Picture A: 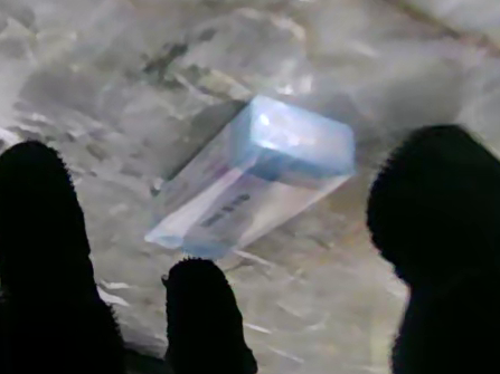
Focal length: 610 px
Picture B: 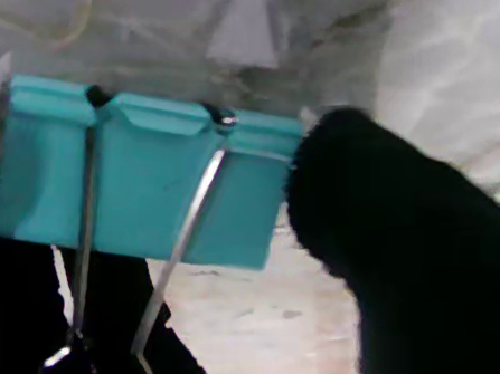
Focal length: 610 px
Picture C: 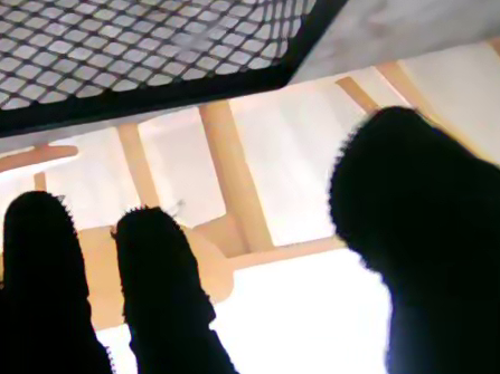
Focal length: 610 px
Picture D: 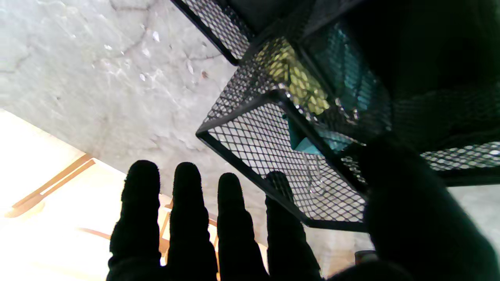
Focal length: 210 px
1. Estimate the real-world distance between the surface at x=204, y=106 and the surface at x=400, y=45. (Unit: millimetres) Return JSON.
{"result_mm": 165}
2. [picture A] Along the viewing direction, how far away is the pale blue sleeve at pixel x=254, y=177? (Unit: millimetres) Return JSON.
{"result_mm": 114}
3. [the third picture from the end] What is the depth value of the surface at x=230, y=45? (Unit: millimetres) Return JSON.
{"result_mm": 91}
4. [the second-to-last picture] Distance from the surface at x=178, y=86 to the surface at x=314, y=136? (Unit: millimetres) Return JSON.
{"result_mm": 245}
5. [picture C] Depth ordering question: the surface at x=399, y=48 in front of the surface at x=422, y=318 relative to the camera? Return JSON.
{"result": false}
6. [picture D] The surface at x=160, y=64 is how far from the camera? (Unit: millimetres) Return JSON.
{"result_mm": 194}
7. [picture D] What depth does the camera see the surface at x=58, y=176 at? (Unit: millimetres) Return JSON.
{"result_mm": 355}
